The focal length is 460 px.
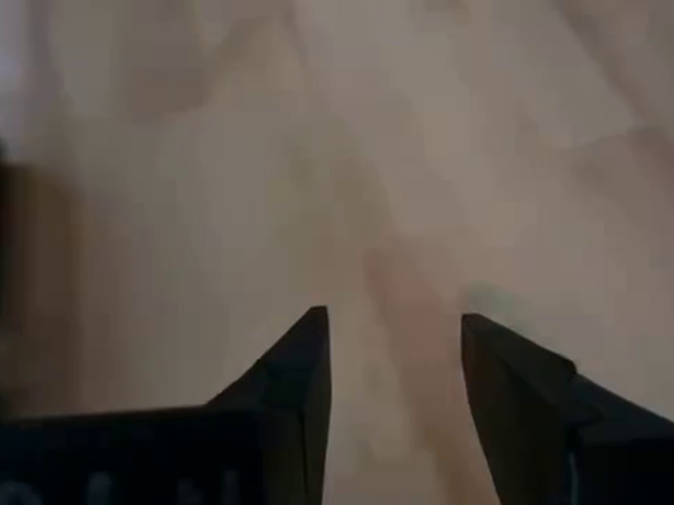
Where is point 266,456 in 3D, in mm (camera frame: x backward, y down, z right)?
(-49, 22, -7)

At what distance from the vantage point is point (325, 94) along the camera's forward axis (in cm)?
20.4

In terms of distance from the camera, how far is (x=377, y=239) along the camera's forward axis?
0.546 feet

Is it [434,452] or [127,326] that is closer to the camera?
[434,452]

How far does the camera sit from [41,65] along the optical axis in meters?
0.24

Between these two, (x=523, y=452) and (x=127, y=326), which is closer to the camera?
(x=523, y=452)

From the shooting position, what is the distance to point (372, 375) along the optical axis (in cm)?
14.5

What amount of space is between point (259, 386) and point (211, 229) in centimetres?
12.3

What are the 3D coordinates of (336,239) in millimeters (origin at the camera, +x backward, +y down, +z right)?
(-169, -5, 0)

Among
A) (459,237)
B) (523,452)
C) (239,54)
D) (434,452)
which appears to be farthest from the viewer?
(239,54)

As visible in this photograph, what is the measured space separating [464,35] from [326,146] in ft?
0.28

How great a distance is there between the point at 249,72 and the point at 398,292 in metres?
0.13

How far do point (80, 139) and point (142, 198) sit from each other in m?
0.05

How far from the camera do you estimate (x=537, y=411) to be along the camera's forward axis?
6.7 cm

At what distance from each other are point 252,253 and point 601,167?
136mm

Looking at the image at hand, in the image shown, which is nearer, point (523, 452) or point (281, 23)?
point (523, 452)

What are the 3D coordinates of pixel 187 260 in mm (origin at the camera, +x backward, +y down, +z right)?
(-176, 3, -55)

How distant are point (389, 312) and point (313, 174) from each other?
0.217 feet

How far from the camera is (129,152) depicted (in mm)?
206

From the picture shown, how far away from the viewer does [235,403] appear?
62 mm

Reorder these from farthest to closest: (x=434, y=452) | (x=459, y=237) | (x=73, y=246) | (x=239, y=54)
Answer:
(x=239, y=54)
(x=73, y=246)
(x=459, y=237)
(x=434, y=452)

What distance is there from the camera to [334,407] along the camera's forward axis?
0.14 m

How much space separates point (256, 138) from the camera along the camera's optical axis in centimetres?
19.8
